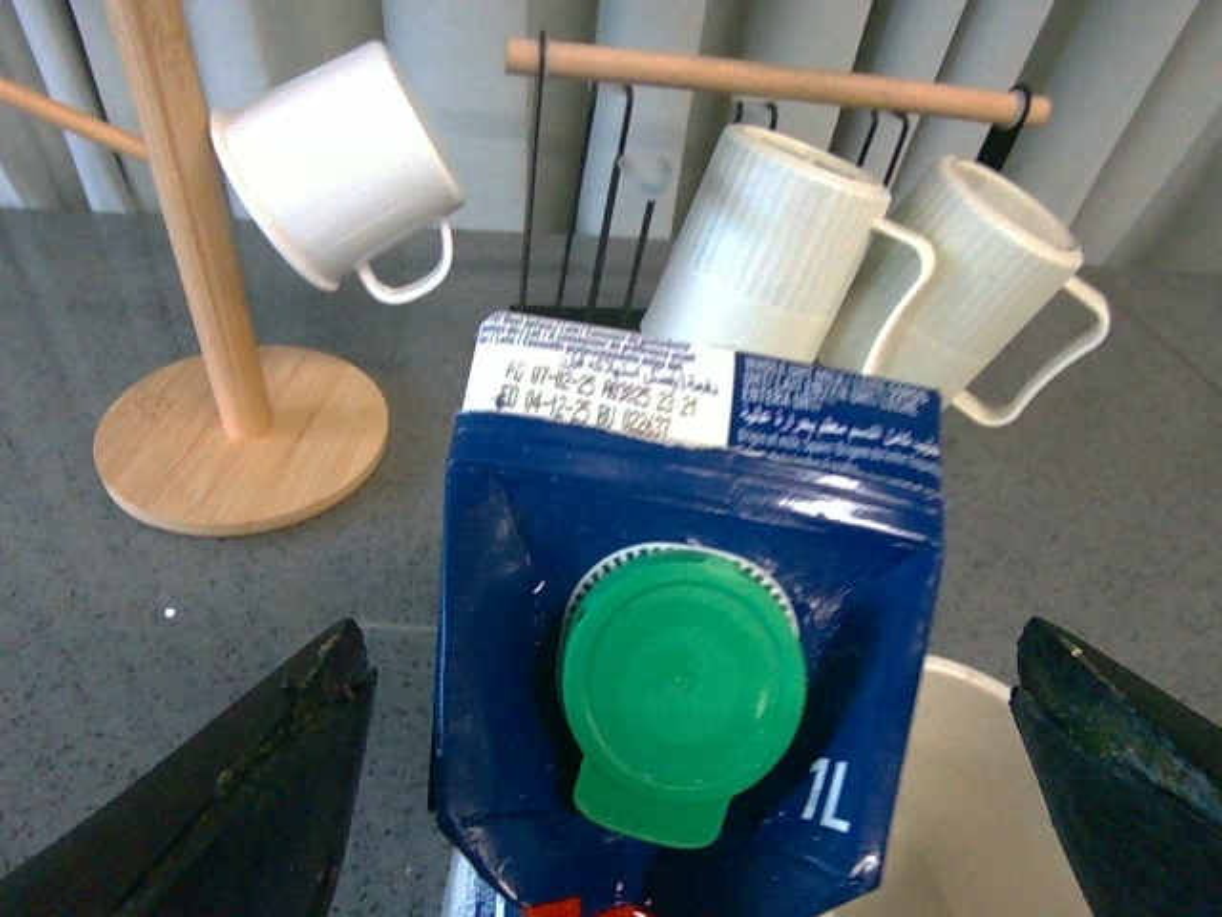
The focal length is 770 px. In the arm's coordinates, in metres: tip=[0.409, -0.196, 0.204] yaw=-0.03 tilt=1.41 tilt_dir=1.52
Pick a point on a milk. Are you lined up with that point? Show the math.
Milk: at (688, 669)
Going straight down, the gripper lands at: (677, 630)
Offset right in the image ≈ -0.002 m
Offset up in the image ≈ -0.012 m
Image right, in the arm's axes = (cos(yaw), sin(yaw)) = (cos(-0.03), sin(-0.03)) = (1.000, -0.030)
Image up, in the arm's axes = (-sin(yaw), cos(yaw)) = (0.030, 1.000)
Move = offset right · image right + offset up · image up = -0.002 · (1.000, -0.030) + (-0.012) · (0.030, 1.000) = (-0.002, -0.012) m
Goal = tip + move = (0.409, -0.196) + (-0.002, -0.012) = (0.407, -0.208) m
Length of the move = √((-0.002)² + (-0.012)²) = 0.012 m
Lined up (within 0.02 m)? 0.012 < 0.02, so yes
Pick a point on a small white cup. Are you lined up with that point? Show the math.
Small white cup: at (344, 161)
Going straight down, the gripper lands at: (677, 630)
Offset right in the image ≈ -0.101 m
Offset up in the image ≈ 0.209 m
Image right, in the arm's axes = (cos(yaw), sin(yaw)) = (cos(-0.03), sin(-0.03)) = (1.000, -0.030)
Image up, in the arm's axes = (-sin(yaw), cos(yaw)) = (0.030, 1.000)
Move = offset right · image right + offset up · image up = -0.101 · (1.000, -0.030) + 0.209 · (0.030, 1.000) = (-0.095, 0.212) m
Goal = tip + move = (0.409, -0.196) + (-0.095, 0.212) = (0.314, 0.016) m
Length of the move = √((-0.095)² + 0.212²) = 0.232 m
Lined up (within 0.02 m)? 0.232 ≥ 0.02, so no
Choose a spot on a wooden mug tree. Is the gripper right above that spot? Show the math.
Wooden mug tree: at (189, 247)
Going straight down, the gripper lands at: (677, 630)
Offset right in the image ≈ -0.160 m
Offset up in the image ≈ 0.209 m
Image right, in the arm's axes = (cos(yaw), sin(yaw)) = (cos(-0.03), sin(-0.03)) = (1.000, -0.030)
Image up, in the arm's axes = (-sin(yaw), cos(yaw)) = (0.030, 1.000)
Move = offset right · image right + offset up · image up = -0.160 · (1.000, -0.030) + 0.209 · (0.030, 1.000) = (-0.154, 0.214) m
Goal = tip + move = (0.409, -0.196) + (-0.154, 0.214) = (0.255, 0.018) m
Length of the move = √((-0.154)² + 0.214²) = 0.264 m
Lined up (within 0.02 m)? 0.264 ≥ 0.02, so no
